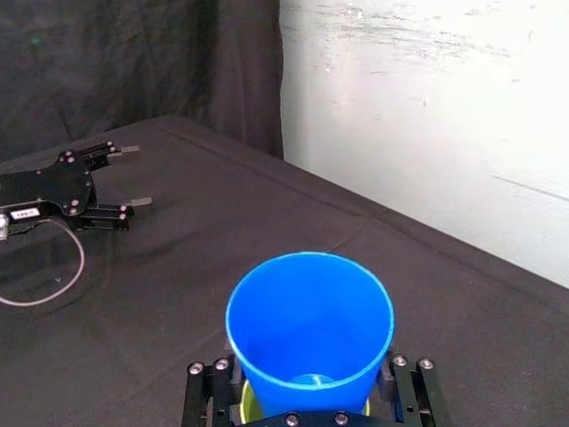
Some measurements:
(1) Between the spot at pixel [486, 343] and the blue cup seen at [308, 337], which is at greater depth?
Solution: The spot at pixel [486, 343] is farther.
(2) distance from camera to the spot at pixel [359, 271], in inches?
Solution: 6.4 inches.
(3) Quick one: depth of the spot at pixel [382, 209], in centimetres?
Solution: That's 48.0 centimetres.
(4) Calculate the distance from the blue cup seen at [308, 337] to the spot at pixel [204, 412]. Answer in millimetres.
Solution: Roughly 64 millimetres.
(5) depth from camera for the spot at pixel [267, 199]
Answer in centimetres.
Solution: Somewhere near 51.8 centimetres.
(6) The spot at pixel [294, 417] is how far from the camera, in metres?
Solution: 0.120 metres from the camera.
